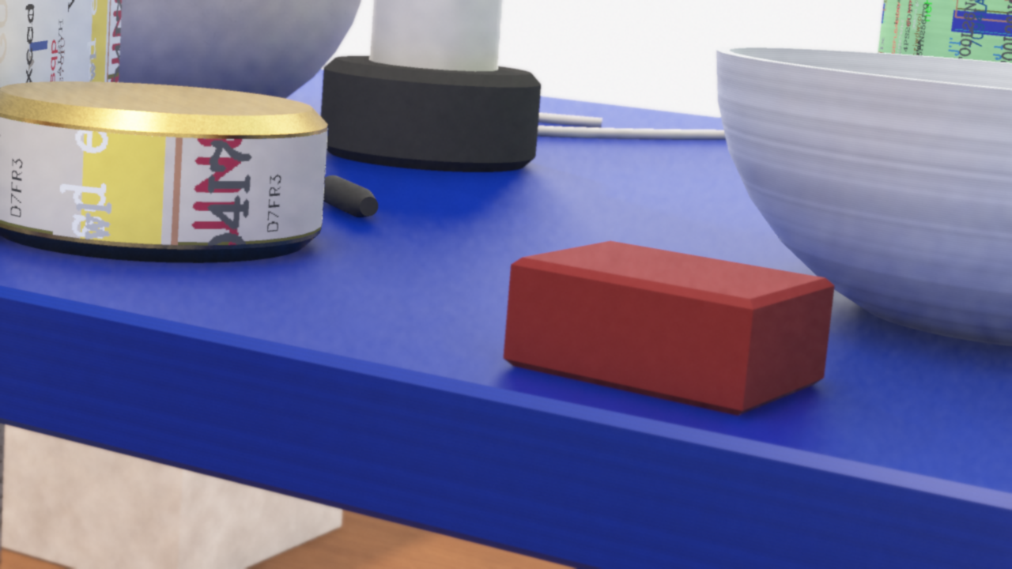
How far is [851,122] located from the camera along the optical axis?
14.61 inches

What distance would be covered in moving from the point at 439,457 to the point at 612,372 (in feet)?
0.12

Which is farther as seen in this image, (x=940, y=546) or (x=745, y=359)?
(x=745, y=359)

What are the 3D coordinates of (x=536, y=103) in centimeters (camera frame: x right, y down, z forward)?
(1.1, -6.7, 65.5)

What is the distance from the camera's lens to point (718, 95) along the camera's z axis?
425 millimetres

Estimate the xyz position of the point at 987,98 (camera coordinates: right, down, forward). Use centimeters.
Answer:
(9.6, -3.7, 35.4)

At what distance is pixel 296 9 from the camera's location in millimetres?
726

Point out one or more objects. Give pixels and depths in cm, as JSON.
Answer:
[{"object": "block", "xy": [669, 324], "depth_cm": 32.1}, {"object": "can", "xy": [159, 171], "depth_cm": 41.0}]

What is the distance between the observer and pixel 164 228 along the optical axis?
413mm

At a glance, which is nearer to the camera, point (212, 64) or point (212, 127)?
point (212, 127)

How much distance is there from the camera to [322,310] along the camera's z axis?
0.38 meters

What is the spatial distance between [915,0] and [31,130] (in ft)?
0.97

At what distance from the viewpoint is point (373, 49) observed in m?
0.66

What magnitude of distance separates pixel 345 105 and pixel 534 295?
1.038ft

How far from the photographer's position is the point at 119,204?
41.0 cm

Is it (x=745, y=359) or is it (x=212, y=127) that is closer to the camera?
(x=745, y=359)

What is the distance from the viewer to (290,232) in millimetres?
434

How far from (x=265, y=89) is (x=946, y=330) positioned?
0.41 metres
